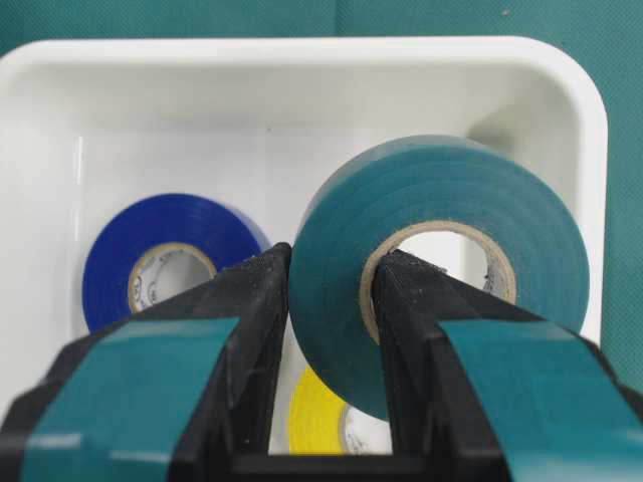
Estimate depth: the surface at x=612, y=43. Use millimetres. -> It's roughly 245mm from the lens.
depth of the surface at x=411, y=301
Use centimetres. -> Roughly 10.5cm.
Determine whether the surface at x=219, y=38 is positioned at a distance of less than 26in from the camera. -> Yes.
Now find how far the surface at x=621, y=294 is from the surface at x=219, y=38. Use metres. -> 0.186m or so.
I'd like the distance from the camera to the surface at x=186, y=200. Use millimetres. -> Approximately 244mm.
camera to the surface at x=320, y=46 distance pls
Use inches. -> It's roughly 8.2in from the lens.
